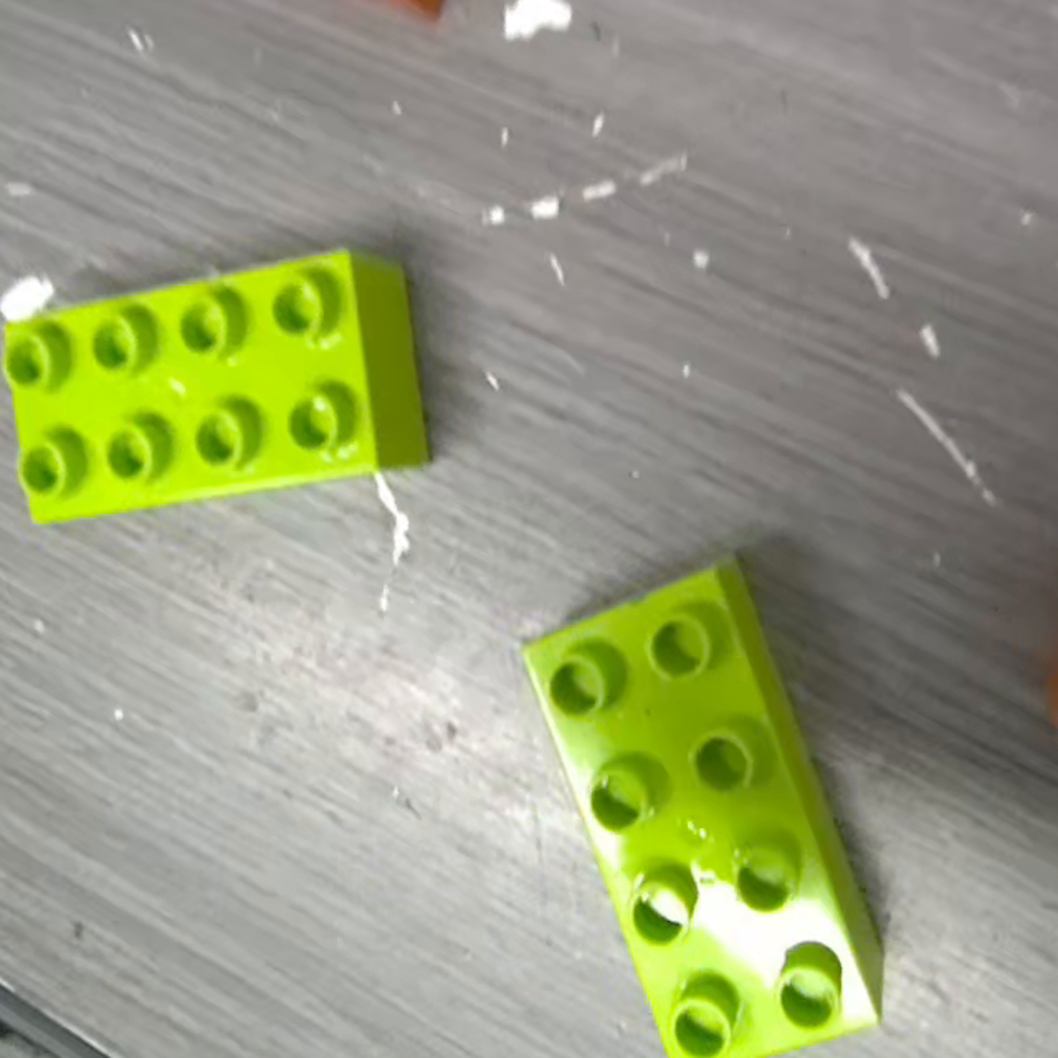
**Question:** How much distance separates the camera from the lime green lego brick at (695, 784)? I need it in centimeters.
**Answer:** 15.4 cm

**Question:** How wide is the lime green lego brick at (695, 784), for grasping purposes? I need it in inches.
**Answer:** 1.3 in

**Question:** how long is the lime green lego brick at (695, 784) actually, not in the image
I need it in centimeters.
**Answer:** 6.2 cm

